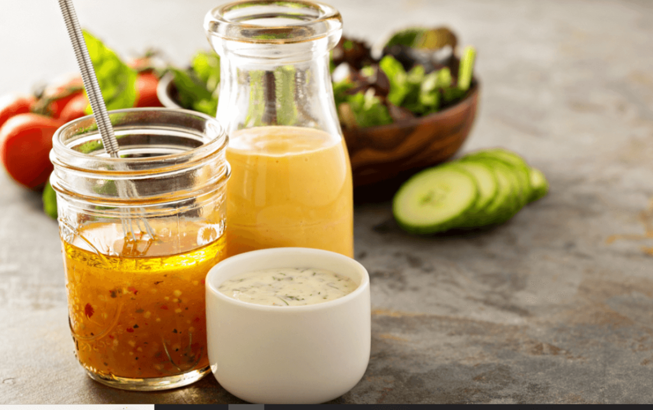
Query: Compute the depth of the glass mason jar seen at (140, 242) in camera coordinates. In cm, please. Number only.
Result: 43.5
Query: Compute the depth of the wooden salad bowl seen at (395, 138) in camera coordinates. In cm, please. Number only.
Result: 58.7
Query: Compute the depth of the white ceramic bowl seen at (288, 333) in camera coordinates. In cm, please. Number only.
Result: 42.0
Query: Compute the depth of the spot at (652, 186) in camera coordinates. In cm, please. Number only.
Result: 65.2
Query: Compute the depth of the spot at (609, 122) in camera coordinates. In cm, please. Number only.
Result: 76.7
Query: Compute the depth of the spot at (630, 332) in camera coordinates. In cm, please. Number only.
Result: 49.7
